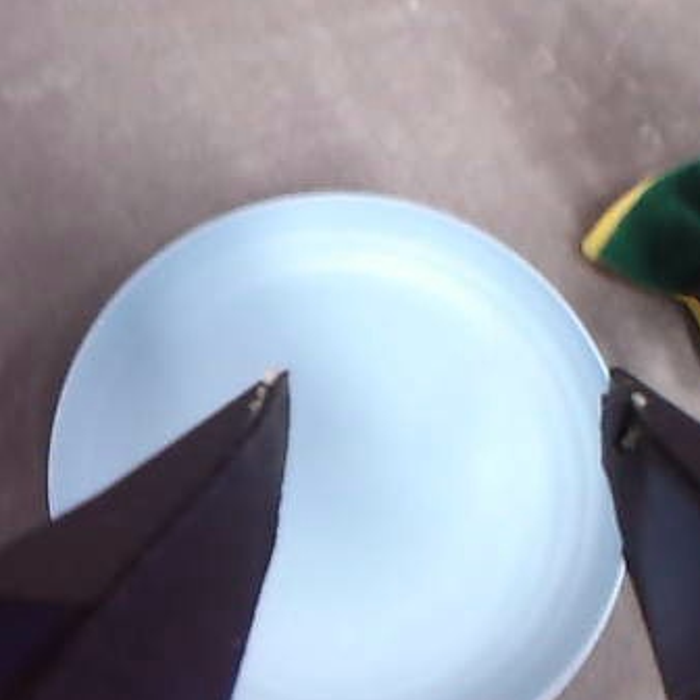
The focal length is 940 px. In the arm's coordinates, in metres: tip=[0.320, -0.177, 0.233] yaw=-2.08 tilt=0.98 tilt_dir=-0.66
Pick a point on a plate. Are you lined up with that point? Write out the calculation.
Plate: at (444, 384)
Where the gripper would land if lowered straight down: (297, 667)
Error right in the picture ≈ 0.048 m
Error up in the picture ≈ 0.101 m
Picture right, in the arm's axes = (cos(yaw), sin(yaw)) = (cos(-2.08), sin(-2.08)) = (-0.487, -0.873)
Picture up, in the arm's axes = (-sin(yaw), cos(yaw)) = (0.873, -0.487)
Move = error right · picture right + error up · picture up = 0.048 · (-0.487, -0.873) + 0.101 · (0.873, -0.487) = (0.065, -0.091) m
Target = tip + move = (0.320, -0.177) + (0.065, -0.091) = (0.385, -0.268) m
Distance to move = √(0.065² + (-0.091)²) = 0.112 m
Lined up (within 0.02 m)? 0.112 ≥ 0.02, so no
